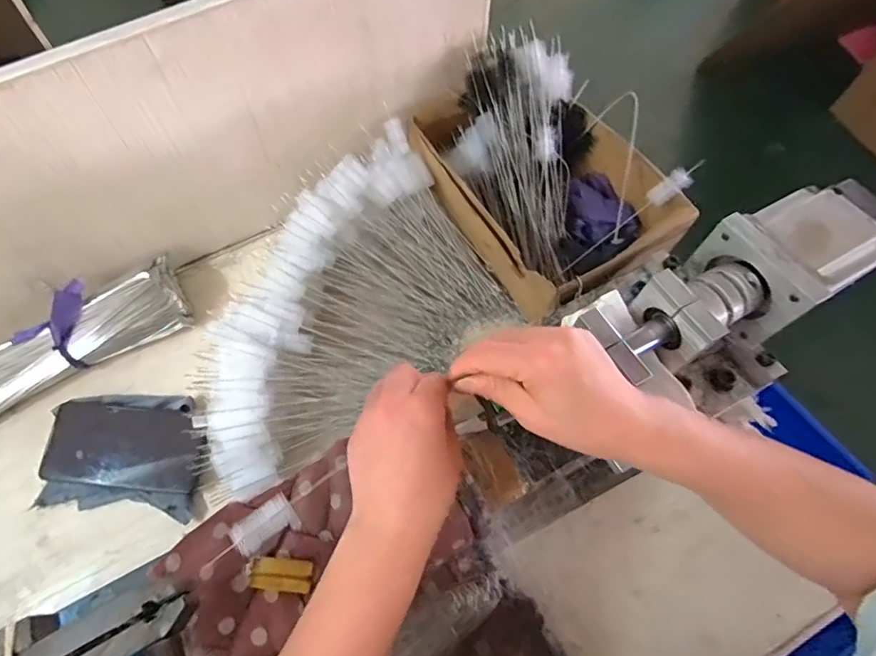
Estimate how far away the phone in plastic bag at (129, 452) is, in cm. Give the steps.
Edges: (39, 465), (202, 464)
Real size ≈ 16.1 cm
Apparent size = √((202 − 39)² + (465 − 464)²) = 163 px
Focal length ≈ 490 px
Depth = focal length × real size / apparent size = 490 × 16.1 / 163 = 48.4 cm
